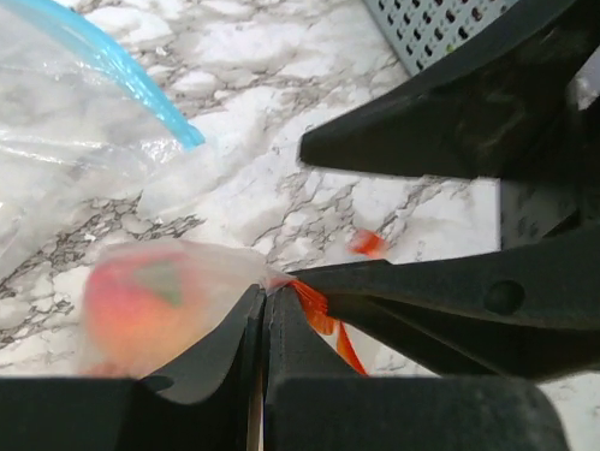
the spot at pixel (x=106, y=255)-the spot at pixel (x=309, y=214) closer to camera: the spot at pixel (x=106, y=255)
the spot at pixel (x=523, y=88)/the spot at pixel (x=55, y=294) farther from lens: the spot at pixel (x=55, y=294)
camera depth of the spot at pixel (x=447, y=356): 15.0 cm
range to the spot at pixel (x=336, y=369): 8.0 cm
